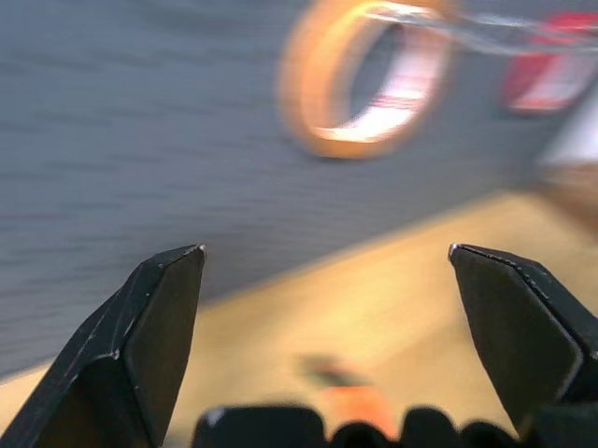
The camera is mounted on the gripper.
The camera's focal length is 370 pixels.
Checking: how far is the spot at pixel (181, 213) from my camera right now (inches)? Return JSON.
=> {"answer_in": 8.7}
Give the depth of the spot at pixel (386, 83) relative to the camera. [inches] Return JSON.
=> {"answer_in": 9.2}
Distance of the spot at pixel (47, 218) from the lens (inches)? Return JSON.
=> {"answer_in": 6.9}
